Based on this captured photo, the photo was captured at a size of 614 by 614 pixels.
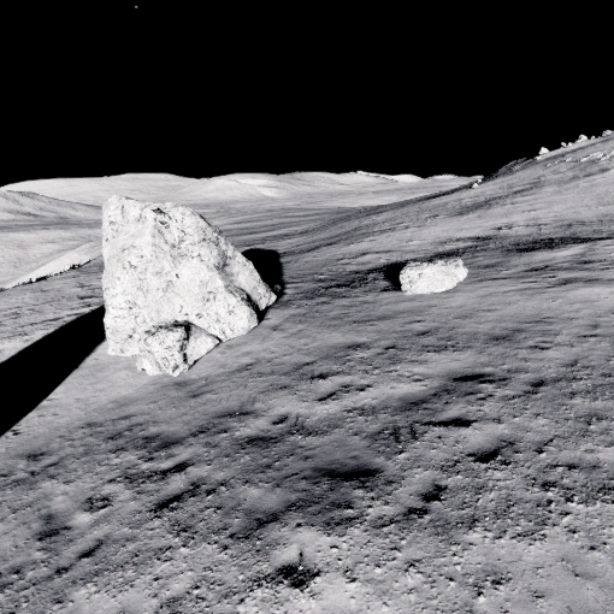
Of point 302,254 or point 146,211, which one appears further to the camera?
point 302,254

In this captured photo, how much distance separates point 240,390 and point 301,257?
22.3m

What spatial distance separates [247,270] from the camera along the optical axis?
16.4 m

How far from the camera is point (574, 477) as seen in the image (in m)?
5.62

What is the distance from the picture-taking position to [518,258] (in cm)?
1869

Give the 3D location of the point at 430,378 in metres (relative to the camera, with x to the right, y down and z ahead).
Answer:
(3.06, 1.78, 9.29)

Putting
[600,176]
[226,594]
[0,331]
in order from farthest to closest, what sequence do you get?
[600,176] → [0,331] → [226,594]

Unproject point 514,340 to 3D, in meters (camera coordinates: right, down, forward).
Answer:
(5.80, 0.93, 10.40)

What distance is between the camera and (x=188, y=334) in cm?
1371

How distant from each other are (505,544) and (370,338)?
25.3 ft

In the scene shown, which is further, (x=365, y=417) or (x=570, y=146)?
(x=570, y=146)

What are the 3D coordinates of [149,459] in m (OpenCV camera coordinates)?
(-3.56, 3.48, 8.89)

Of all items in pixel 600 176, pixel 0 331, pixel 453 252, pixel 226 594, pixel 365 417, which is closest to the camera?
pixel 226 594

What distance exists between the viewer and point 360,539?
5.25 metres

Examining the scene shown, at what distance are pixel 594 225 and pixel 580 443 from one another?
21.6m

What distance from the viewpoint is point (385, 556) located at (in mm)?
4943

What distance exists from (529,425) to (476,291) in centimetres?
887

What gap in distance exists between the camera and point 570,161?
4629cm

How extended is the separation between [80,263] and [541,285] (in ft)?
195

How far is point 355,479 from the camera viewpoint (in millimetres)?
6397

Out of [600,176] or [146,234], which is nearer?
[146,234]

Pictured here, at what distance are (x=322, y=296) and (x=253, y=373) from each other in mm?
7350

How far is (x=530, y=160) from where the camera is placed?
62.2 m
